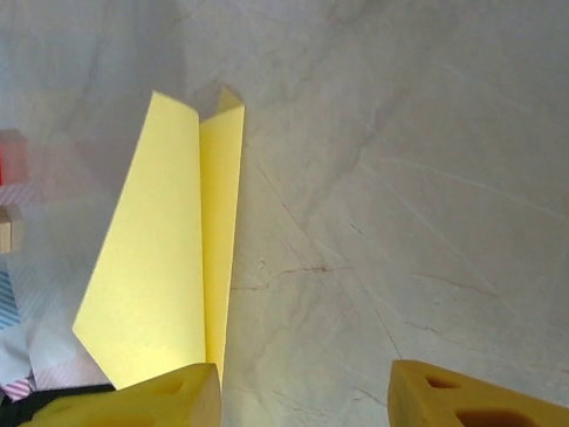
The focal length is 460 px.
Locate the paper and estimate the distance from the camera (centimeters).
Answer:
[166, 270], 18.8 centimeters

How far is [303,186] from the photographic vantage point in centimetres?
16.3

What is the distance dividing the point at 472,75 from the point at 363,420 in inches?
4.84

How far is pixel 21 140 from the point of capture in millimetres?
439

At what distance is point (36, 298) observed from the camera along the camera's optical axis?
542mm

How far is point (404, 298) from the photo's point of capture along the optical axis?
0.140 metres

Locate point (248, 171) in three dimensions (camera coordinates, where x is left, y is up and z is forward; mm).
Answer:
(14, 17, 185)

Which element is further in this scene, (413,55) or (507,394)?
(413,55)

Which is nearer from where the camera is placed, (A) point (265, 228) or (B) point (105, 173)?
(A) point (265, 228)

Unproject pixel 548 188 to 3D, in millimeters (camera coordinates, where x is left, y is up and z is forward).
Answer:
(-60, 6, 103)

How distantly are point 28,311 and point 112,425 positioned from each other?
2.000ft

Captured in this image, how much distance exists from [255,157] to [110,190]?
156mm

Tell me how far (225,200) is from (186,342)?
0.212 ft

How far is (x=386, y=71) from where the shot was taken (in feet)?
0.419

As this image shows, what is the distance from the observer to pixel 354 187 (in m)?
0.146

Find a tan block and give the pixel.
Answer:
(4,228)

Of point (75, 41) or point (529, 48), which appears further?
point (75, 41)

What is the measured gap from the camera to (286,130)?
0.535ft

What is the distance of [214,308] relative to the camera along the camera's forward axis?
21.7 centimetres
